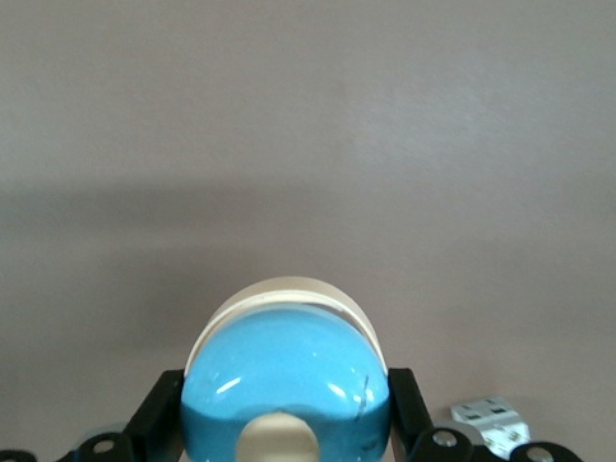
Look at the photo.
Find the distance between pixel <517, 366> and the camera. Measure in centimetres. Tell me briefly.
Roughly 35.1 centimeters from the viewpoint.

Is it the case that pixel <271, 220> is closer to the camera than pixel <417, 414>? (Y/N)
N

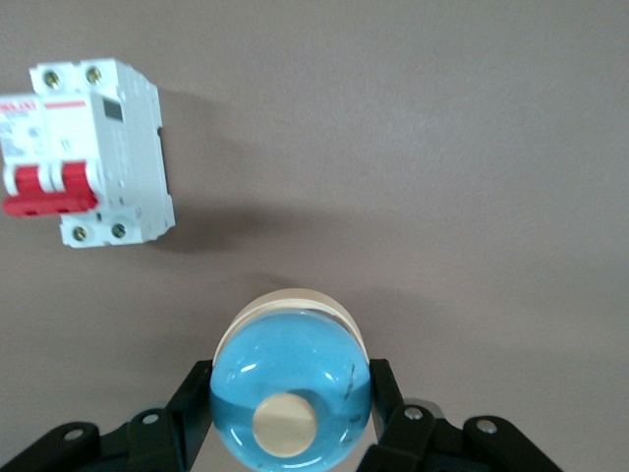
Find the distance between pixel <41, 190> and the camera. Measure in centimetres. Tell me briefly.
Roughly 13.5 centimeters from the viewpoint.

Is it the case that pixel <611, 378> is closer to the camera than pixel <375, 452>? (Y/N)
N

